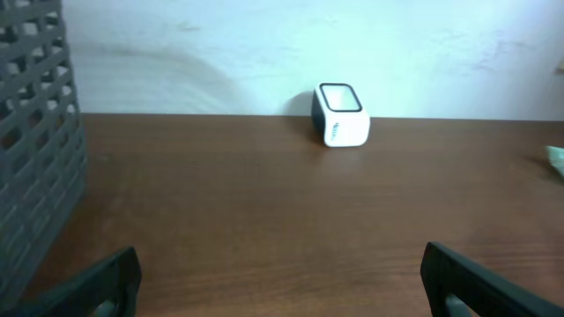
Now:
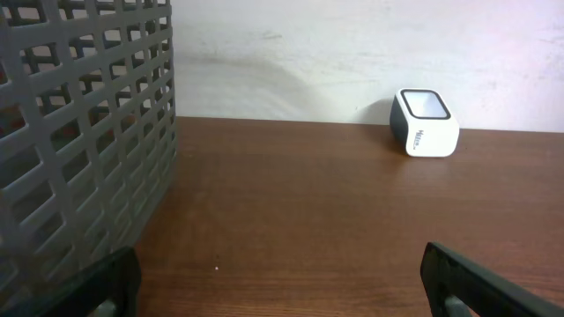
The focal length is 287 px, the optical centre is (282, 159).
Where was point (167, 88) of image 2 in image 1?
[68, 89]
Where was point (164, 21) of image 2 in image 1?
[55, 16]
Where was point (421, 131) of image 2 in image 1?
[337, 124]
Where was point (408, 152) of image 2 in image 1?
[326, 144]
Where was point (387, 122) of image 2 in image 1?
[309, 114]
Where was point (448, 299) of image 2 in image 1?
on the gripper
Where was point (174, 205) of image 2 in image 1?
[86, 216]
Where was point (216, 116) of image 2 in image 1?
[134, 112]
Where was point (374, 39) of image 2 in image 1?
[293, 34]
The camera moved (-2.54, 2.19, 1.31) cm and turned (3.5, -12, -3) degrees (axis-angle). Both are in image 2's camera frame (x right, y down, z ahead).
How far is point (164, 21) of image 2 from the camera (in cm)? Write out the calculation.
Match in image 1: (55, 16)
Lens distortion: small
Corrected for the turn = (55, 16) rotated by (-3.5, 12, 3) degrees = (150, 44)
Shift in y = 44 - 21 = 23 px
Pixels from centre = 44 - 159 = -115 px
Depth = (focal length * move down - pixels from centre * move ahead) / shift = (287 * 2.19 - (-115) * 1.31) / 23 = (628.53 - (-150.65)) / 23 = 779.18 / 23 = 33.9 cm
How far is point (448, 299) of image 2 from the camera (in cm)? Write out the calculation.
Match in image 1: it moves with the camera, so can't triangulate
Estimated depth ~ 8.2 cm
